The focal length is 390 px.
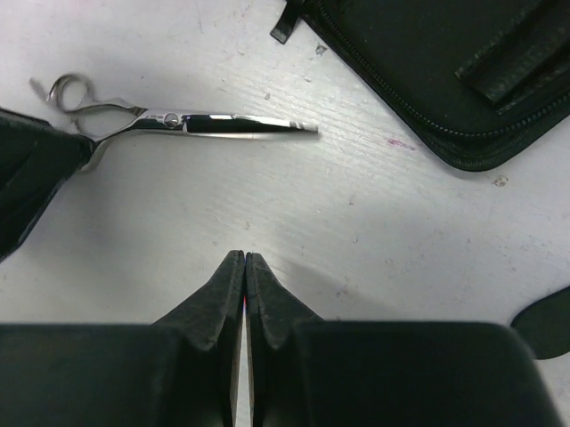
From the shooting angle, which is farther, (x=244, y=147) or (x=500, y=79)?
(x=244, y=147)

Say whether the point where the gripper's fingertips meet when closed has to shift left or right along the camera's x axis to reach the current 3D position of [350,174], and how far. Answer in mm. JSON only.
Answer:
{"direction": "right", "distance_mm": 45}

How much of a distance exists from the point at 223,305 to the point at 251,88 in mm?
125

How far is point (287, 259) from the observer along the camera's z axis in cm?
18.3

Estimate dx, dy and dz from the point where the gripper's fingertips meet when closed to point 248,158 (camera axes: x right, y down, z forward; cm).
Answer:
(-0.2, -4.4, 3.7)

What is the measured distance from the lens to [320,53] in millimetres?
176

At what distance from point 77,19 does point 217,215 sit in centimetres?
13.8

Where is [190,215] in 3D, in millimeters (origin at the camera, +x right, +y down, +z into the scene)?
(-48, 1, 194)

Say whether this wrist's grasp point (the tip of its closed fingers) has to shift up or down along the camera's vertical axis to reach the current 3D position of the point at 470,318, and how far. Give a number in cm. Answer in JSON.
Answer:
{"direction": "down", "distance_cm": 2.6}

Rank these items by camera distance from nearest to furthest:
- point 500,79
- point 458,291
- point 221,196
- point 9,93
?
1. point 500,79
2. point 458,291
3. point 221,196
4. point 9,93

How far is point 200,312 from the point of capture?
0.09 metres

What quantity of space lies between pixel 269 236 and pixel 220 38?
99 millimetres

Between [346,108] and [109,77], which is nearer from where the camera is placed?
[346,108]

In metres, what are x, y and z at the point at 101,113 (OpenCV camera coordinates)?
(-0.101, -0.055, 0.203)

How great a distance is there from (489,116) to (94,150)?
18.8cm

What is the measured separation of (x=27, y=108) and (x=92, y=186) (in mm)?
65

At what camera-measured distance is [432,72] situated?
0.15 meters

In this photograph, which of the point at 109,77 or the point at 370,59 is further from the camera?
the point at 109,77

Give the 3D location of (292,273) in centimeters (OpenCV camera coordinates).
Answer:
(0.3, 2.8, 18.3)

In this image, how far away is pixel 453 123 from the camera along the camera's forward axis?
5.89 inches

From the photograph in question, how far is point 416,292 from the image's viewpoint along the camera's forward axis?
171 mm

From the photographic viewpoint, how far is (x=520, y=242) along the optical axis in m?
0.16

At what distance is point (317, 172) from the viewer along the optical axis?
0.18 m

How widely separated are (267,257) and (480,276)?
0.09 m

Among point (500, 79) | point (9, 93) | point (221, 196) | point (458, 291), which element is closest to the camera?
point (500, 79)

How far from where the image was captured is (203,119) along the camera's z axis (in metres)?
0.19

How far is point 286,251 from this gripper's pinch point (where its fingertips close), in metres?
0.04
